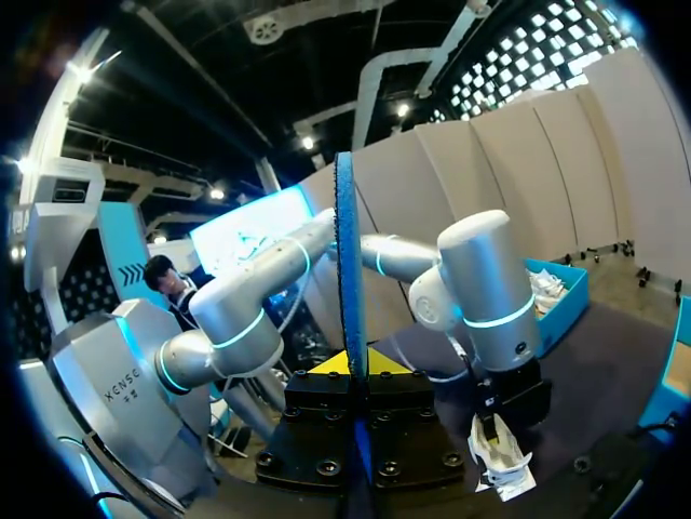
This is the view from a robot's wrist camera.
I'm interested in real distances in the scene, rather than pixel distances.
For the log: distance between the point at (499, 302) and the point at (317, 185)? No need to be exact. Approx. 2.0 meters.
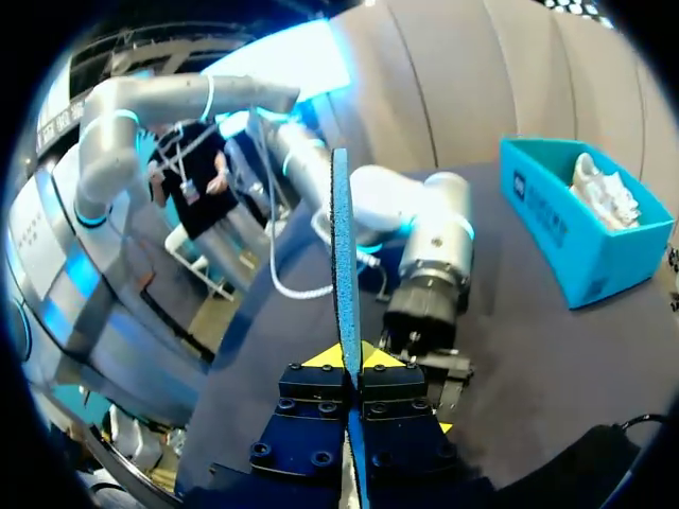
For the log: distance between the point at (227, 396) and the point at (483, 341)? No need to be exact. Approx. 0.4 meters.
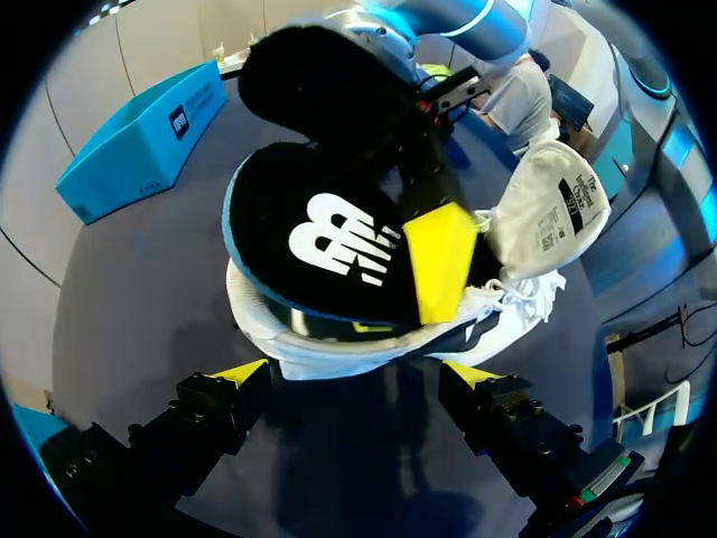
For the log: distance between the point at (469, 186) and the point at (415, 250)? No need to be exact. Approx. 0.3 meters.
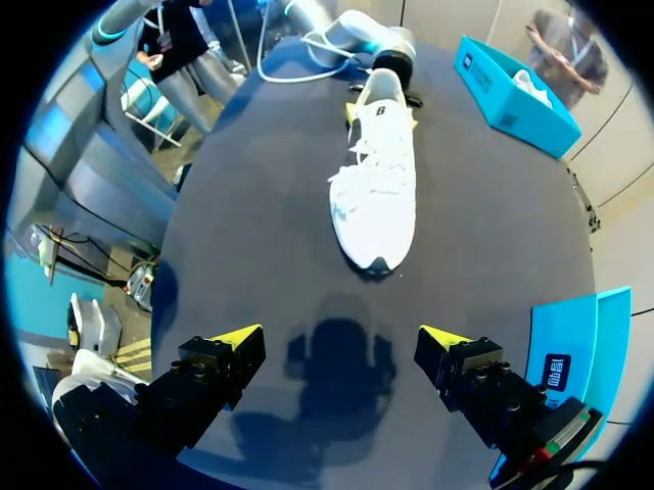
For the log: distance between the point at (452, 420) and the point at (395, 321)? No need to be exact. Approx. 0.2 meters.
